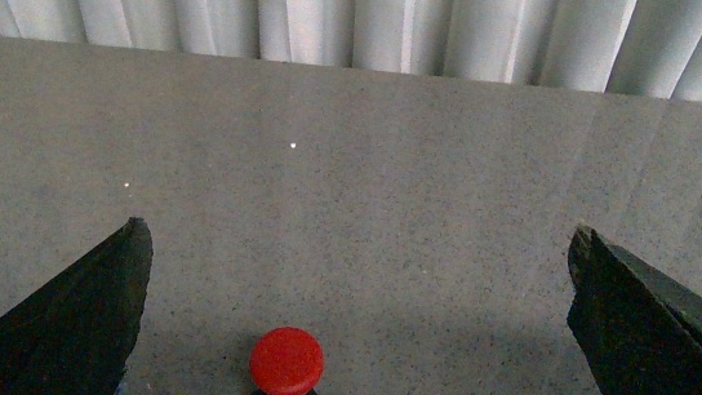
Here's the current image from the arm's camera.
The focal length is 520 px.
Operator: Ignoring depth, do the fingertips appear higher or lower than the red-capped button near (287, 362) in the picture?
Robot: higher
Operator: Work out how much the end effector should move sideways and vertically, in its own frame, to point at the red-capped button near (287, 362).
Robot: 2.0 cm to the left, 16.3 cm down
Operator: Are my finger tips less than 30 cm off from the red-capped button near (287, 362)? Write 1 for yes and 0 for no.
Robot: 1
